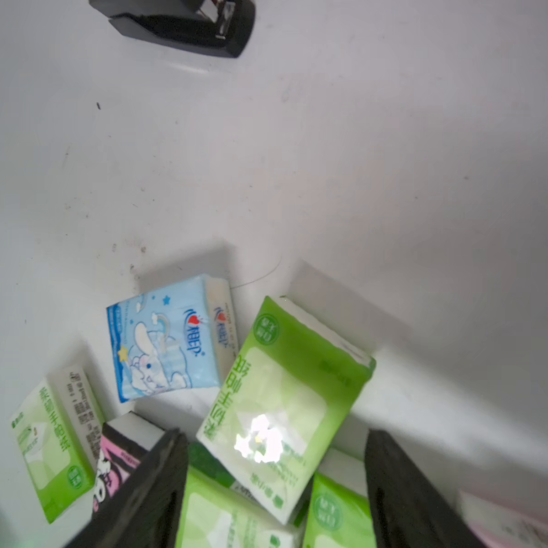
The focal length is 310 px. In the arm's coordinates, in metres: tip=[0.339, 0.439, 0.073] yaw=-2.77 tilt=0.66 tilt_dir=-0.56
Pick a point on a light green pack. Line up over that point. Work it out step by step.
Light green pack: at (299, 375)
Going straight down, the gripper lands at: (299, 414)
Offset right in the picture ≈ 0.000 m
Offset up in the picture ≈ 0.014 m
Picture right, in the arm's axes = (cos(yaw), sin(yaw)) = (cos(-2.77), sin(-2.77)) = (-0.932, -0.363)
Picture up, in the arm's axes = (-sin(yaw), cos(yaw)) = (0.363, -0.932)
Move = offset right × picture right + offset up × picture up = 0.000 × (-0.932, -0.363) + 0.014 × (0.363, -0.932) = (0.005, -0.013) m
New position = tip + move = (0.339, 0.439) + (0.005, -0.013) = (0.344, 0.426) m
Distance to move = √(0.005² + (-0.013)²) = 0.014 m
Lined up already (within 0.02 m)? 0.014 < 0.02, so yes
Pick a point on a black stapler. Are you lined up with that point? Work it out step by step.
Black stapler: at (208, 27)
Going straight down, the gripper lands at: (299, 414)
Offset right in the picture ≈ -0.058 m
Offset up in the picture ≈ 0.178 m
Picture right, in the arm's axes = (cos(yaw), sin(yaw)) = (cos(-2.77), sin(-2.77)) = (-0.932, -0.363)
Picture up, in the arm's axes = (-sin(yaw), cos(yaw)) = (0.363, -0.932)
Move = offset right × picture right + offset up × picture up = -0.058 × (-0.932, -0.363) + 0.178 × (0.363, -0.932) = (0.119, -0.145) m
New position = tip + move = (0.339, 0.439) + (0.119, -0.145) = (0.458, 0.294) m
Distance to move = √(0.119² + (-0.145)²) = 0.188 m
Lined up (within 0.02 m)? 0.188 ≥ 0.02, so no
